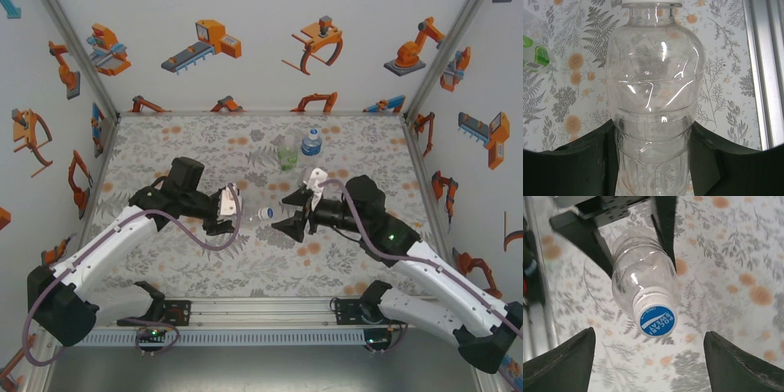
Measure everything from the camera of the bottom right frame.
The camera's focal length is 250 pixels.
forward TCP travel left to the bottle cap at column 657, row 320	2 centimeters.
